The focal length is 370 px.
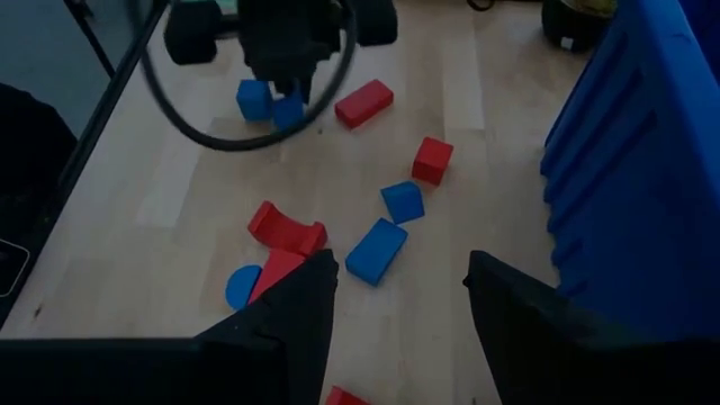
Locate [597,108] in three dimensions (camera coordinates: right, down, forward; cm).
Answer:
(16.5, -6.6, 25.2)

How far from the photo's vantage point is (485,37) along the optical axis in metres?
0.463

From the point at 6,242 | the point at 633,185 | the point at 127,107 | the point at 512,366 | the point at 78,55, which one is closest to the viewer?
the point at 512,366

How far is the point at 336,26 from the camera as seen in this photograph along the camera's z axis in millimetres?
299

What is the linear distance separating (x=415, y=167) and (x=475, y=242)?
9.0cm

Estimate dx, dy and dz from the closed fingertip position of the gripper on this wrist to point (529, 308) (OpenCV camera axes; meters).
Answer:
(0.022, 0.002, -0.039)

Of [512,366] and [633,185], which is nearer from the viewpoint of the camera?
[512,366]

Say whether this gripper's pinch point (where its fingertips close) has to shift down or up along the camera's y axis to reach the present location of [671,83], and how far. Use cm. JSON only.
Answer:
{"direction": "up", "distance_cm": 7.1}

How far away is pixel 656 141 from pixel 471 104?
24.5cm

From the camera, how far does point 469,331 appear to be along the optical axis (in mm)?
301

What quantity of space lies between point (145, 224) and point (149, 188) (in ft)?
0.131

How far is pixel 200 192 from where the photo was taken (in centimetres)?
36.2

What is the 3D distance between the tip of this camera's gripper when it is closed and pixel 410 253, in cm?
22.7

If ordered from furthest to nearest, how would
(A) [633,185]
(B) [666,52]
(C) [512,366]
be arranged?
(A) [633,185] → (B) [666,52] → (C) [512,366]

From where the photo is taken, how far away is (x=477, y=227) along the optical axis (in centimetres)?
34.3

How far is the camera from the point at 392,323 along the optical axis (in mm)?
304

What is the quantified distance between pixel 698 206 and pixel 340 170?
0.281 metres

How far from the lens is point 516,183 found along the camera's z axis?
1.196 ft

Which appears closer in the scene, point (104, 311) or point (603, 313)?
point (603, 313)

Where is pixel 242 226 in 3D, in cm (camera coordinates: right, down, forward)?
(-11.3, 2.2, 34.5)

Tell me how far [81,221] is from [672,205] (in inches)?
17.80

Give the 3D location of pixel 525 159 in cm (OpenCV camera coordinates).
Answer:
(17.0, -4.6, 37.8)

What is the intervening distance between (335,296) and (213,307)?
0.105 meters

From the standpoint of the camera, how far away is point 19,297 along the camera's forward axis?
31.5 centimetres

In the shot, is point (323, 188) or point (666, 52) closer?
point (666, 52)

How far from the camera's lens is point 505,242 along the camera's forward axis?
336 mm

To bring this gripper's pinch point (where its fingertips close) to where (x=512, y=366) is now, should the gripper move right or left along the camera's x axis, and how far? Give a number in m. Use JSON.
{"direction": "right", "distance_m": 0.022}
